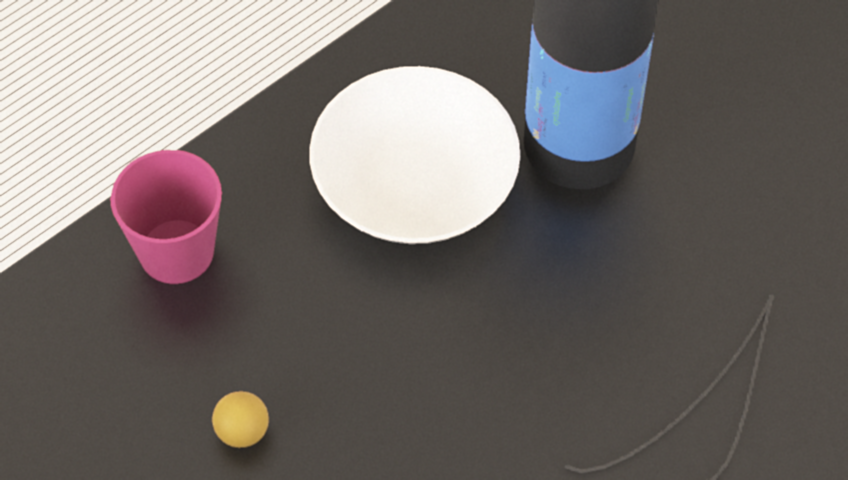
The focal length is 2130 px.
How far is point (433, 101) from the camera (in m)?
1.672
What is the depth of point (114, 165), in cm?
266.4
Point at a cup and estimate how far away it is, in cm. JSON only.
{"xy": [169, 211], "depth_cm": 162.4}
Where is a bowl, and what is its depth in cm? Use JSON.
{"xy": [414, 154], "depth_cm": 166.4}
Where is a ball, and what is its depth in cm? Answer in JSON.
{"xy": [240, 419], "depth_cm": 150.8}
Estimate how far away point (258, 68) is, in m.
2.742
